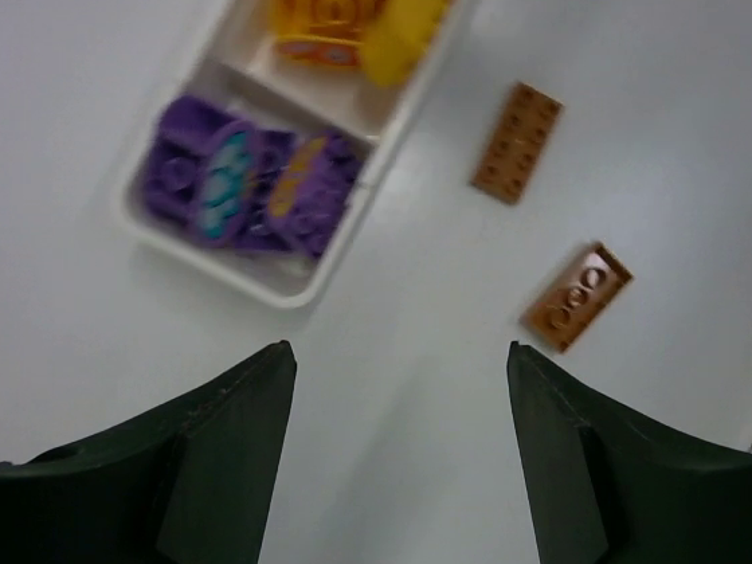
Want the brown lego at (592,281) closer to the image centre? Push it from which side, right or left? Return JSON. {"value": "right"}
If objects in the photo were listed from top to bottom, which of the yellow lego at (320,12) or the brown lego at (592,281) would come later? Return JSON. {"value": "the brown lego"}
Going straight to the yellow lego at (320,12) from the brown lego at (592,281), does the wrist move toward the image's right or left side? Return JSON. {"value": "left"}
